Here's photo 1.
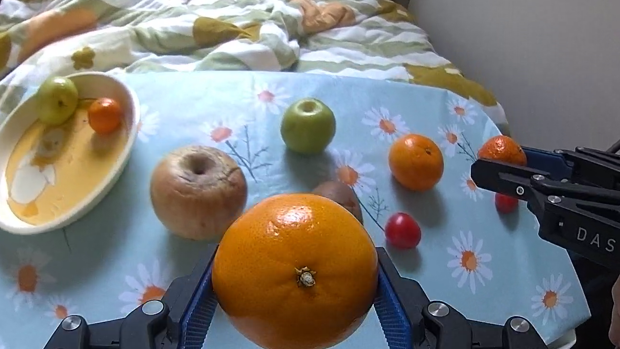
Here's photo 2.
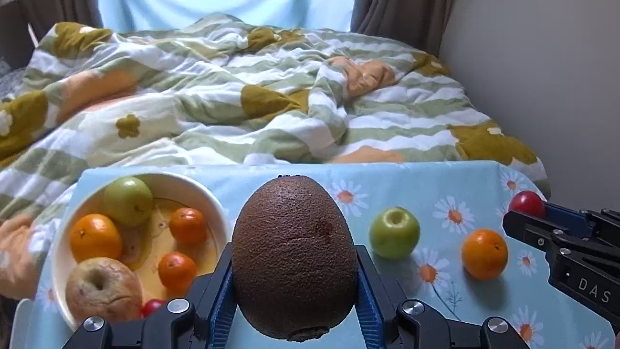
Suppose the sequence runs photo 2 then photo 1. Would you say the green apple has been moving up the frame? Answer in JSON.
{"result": "yes"}
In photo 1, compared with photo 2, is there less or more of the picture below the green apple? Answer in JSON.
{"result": "more"}
